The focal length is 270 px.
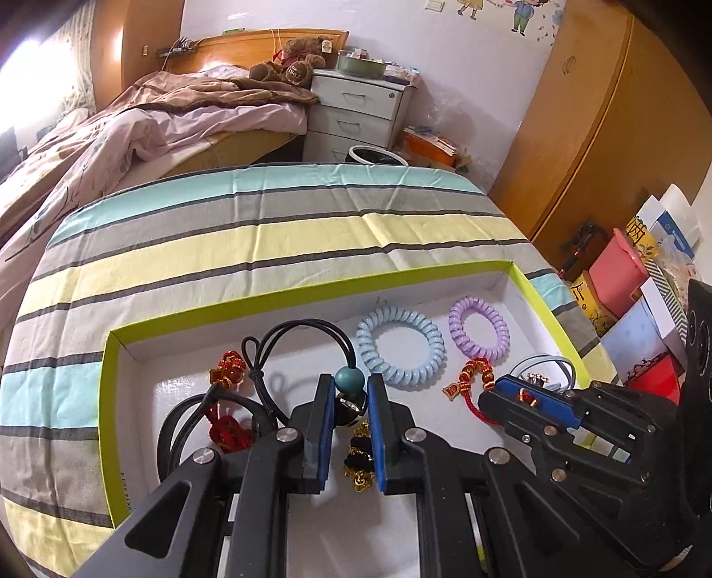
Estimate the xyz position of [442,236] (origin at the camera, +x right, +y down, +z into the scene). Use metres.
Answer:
(0.089, -0.074, 0.255)

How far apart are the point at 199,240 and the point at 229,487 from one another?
191 mm

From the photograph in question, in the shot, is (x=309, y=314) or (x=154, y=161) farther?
(x=154, y=161)

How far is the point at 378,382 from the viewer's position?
0.11m

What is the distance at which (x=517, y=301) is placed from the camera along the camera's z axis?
0.645 ft

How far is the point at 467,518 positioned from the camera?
4.5 centimetres

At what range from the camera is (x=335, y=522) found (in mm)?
99

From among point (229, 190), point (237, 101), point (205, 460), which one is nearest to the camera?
point (205, 460)

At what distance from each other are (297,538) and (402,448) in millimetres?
75

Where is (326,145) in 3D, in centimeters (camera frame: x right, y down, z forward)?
(-12.3, -76.3, 108.7)

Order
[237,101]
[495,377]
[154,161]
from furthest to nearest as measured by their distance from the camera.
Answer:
[237,101] > [154,161] > [495,377]

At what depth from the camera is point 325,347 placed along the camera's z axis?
15.4 centimetres

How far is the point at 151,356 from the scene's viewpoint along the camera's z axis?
122mm

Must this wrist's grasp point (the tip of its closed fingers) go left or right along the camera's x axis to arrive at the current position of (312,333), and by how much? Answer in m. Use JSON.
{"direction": "left", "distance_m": 0.023}

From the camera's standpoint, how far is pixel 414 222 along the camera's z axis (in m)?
0.26

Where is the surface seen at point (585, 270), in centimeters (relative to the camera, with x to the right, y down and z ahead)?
(82.8, -14.4, 70.6)

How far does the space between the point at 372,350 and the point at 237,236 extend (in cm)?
14.1

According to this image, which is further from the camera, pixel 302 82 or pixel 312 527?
pixel 302 82

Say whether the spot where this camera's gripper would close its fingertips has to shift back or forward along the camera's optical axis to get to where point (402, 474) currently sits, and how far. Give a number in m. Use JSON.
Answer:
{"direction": "back", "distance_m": 0.064}

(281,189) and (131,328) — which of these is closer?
(131,328)

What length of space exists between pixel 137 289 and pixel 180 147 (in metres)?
0.68

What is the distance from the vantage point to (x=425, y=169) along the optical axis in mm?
337

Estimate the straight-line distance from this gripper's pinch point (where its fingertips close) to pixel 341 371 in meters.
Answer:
0.02

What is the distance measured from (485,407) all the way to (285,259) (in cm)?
16.7

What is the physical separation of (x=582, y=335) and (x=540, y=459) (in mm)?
207

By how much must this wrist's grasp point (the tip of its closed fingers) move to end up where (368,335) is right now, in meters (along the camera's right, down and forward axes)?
(0.009, -0.021, 0.026)

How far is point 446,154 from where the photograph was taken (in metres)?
1.16
